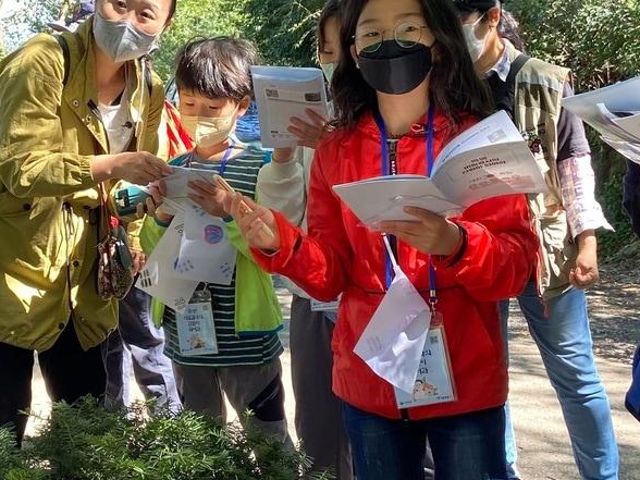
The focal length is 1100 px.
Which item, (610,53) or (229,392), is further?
(610,53)

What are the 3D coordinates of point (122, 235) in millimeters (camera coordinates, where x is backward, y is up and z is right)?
(-3769, 15, -682)

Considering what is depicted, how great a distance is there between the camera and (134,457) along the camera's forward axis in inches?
98.7

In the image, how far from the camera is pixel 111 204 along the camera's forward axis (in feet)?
12.1

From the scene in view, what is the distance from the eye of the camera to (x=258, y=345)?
3.91 meters

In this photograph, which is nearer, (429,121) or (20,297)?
(429,121)

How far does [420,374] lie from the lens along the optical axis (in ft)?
8.75

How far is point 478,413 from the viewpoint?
2.73 meters

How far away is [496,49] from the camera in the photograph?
4071 millimetres

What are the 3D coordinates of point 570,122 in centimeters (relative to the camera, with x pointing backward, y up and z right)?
(-404, 43, 91)

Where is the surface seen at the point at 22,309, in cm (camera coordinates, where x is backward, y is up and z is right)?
(-335, -21, -91)

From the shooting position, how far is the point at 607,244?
35.9 ft

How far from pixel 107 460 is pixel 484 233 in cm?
103

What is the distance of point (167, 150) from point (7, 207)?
0.86m

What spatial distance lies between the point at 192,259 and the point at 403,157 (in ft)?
3.75

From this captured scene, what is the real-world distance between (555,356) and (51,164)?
202 cm

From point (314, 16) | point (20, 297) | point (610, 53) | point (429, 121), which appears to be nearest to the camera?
point (429, 121)

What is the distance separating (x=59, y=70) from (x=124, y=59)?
0.22m

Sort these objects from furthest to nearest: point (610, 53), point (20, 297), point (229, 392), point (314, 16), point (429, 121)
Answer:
point (314, 16) → point (610, 53) → point (229, 392) → point (20, 297) → point (429, 121)

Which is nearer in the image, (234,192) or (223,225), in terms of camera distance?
(234,192)

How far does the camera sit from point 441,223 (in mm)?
2532

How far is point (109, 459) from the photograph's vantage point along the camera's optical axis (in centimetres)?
243

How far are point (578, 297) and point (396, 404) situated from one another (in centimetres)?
165
